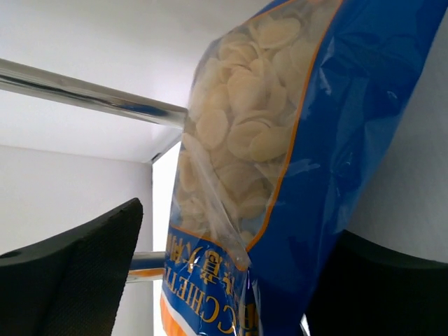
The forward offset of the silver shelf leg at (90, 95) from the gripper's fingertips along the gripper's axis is five inches.
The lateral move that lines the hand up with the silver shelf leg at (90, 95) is five inches left.
